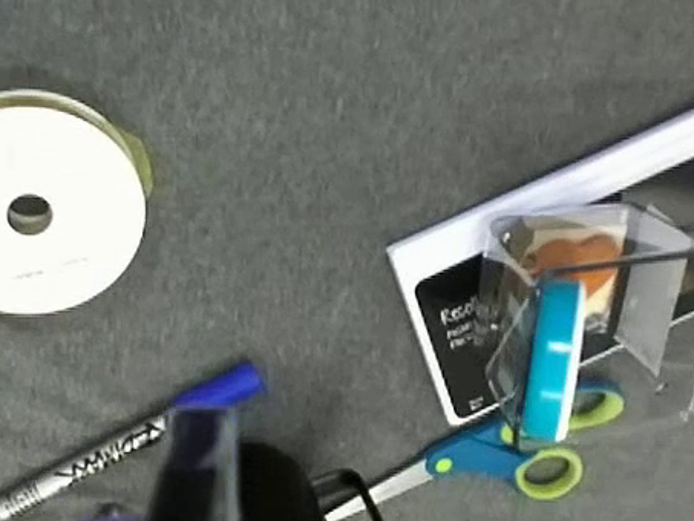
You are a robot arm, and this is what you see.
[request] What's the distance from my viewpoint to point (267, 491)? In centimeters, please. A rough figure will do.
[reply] about 58 centimeters
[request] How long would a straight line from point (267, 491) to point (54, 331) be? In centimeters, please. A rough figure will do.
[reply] about 14 centimeters
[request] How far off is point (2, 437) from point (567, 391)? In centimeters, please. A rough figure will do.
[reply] about 29 centimeters
